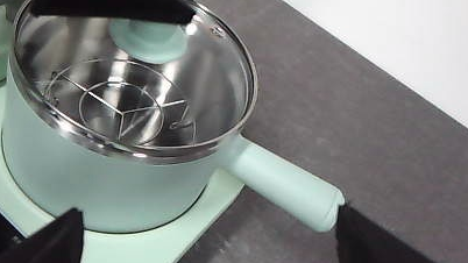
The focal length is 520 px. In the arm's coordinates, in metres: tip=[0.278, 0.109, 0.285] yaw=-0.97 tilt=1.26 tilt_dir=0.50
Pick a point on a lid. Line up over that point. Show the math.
Lid: pixel (178, 84)
Going straight down, the gripper lands: below the picture
Error right in the picture: about 0.020 m
Error up in the picture: about 0.227 m
Picture right, in the arm's axes = (cos(yaw), sin(yaw)) = (cos(-0.97), sin(-0.97)) = (0.565, -0.825)
Picture up, in the arm's axes = (-sin(yaw), cos(yaw)) = (0.825, 0.565)
Move = error right * picture right + error up * picture up = 0.020 * (0.565, -0.825) + 0.227 * (0.825, 0.565) = (0.199, 0.112) m
New position = tip + move = (0.278, 0.109) + (0.199, 0.112) = (0.477, 0.221) m
Distance to move = sqrt(0.199^2 + 0.112^2) = 0.228 m
Lined up already (within 0.02 m)? 0.228 >= 0.02, so no
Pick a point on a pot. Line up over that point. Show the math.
Pot: pixel (96, 180)
Going straight down, the gripper lands: below the picture
Error right in the picture: about -0.023 m
Error up in the picture: about 0.124 m
Picture right, in the arm's axes = (cos(yaw), sin(yaw)) = (cos(-0.97), sin(-0.97)) = (0.565, -0.825)
Picture up, in the arm's axes = (-sin(yaw), cos(yaw)) = (0.825, 0.565)
Move = error right * picture right + error up * picture up = -0.023 * (0.565, -0.825) + 0.124 * (0.825, 0.565) = (0.089, 0.089) m
New position = tip + move = (0.278, 0.109) + (0.089, 0.089) = (0.367, 0.198) m
Distance to move = sqrt(0.089^2 + 0.089^2) = 0.126 m
Lined up already (within 0.02 m)? 0.126 >= 0.02, so no
